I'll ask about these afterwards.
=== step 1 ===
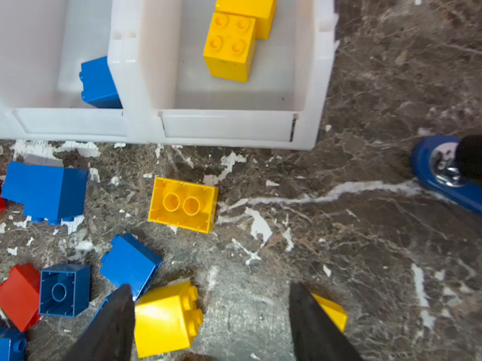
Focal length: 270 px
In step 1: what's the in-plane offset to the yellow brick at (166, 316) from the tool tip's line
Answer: Lining up the fingers on the yellow brick at (166, 316) means moving them 2.9 centimetres left and 9.7 centimetres down.
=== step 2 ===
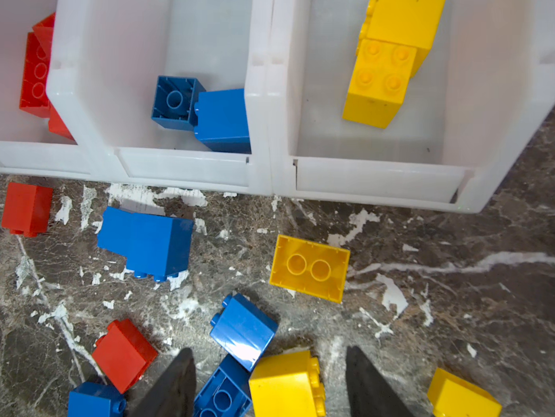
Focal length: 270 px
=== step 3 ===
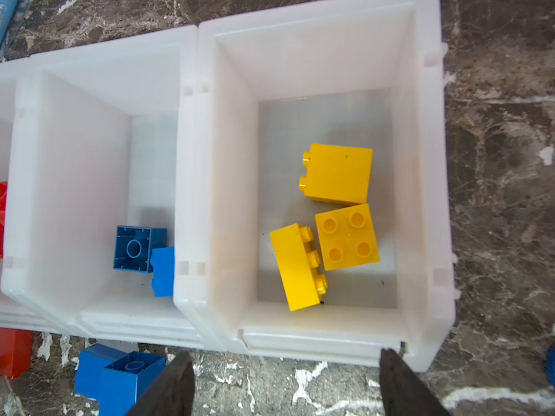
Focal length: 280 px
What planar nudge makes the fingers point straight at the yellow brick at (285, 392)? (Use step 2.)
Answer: Lining up the fingers on the yellow brick at (285, 392) means moving them 1.1 centimetres right and 8.1 centimetres down.
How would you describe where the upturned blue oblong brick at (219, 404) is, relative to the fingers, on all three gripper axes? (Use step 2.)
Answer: Using the gripper's own axes, the move from the fingertips to the upturned blue oblong brick at (219, 404) is 3.2 centimetres left, 10.6 centimetres down and 4.6 centimetres forward.
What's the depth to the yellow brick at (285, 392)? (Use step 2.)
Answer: The z-distance from the camera to the yellow brick at (285, 392) is 16.5 centimetres.
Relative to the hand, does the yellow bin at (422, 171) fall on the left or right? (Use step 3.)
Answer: Relative to my fingers, the yellow bin at (422, 171) is on my right.
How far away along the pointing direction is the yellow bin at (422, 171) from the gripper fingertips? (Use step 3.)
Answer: For the fingertips to be even with the yellow bin at (422, 171), the arm must advance 5.4 centimetres.
